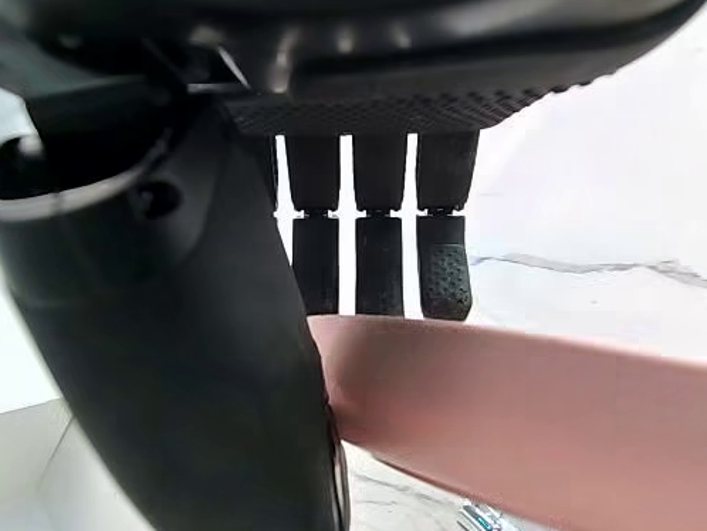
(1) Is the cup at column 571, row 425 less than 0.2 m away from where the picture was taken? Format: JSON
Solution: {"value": true}
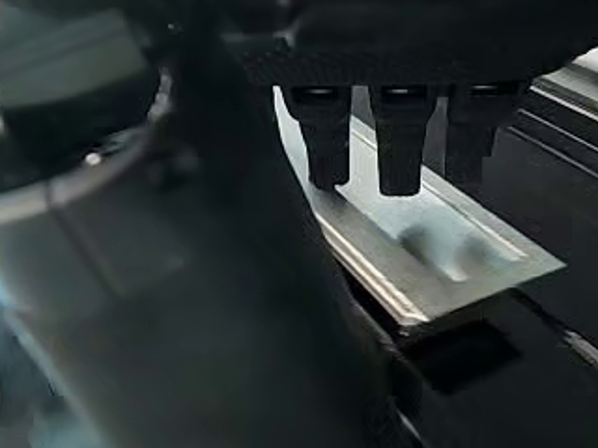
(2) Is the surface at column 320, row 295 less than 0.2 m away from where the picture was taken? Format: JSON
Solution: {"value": true}
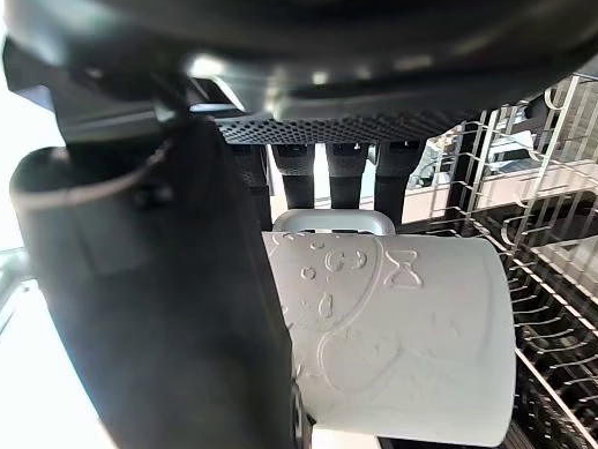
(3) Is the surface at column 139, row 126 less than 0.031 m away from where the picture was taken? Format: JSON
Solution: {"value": false}
